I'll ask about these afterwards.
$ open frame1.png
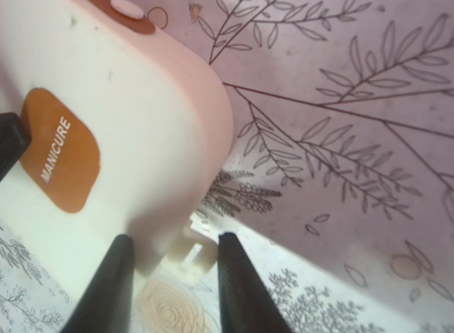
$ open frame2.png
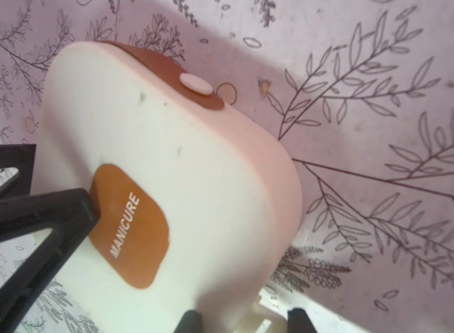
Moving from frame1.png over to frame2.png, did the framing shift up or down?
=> up
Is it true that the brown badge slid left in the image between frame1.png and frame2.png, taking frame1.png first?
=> no
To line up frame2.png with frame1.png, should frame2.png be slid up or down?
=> up
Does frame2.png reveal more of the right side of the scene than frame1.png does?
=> no
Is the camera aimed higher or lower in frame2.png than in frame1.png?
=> higher
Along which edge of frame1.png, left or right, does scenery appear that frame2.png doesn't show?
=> right
